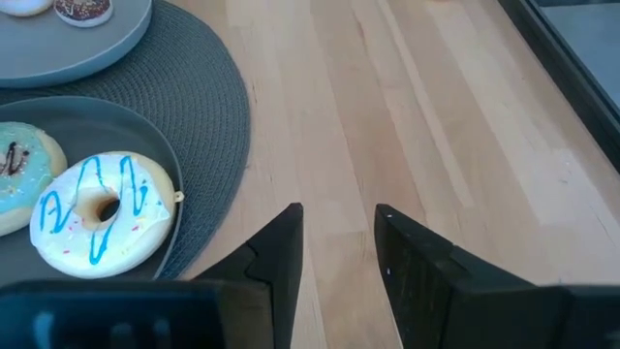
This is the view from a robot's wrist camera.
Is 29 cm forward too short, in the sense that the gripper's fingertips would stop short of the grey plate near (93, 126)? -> Nope.
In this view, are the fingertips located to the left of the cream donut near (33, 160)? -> Nope.
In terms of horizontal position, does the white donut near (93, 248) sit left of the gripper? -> Yep.
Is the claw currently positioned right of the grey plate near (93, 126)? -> Yep.
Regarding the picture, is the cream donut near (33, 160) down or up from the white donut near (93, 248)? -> Up.
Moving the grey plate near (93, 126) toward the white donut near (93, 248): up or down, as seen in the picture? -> Down.
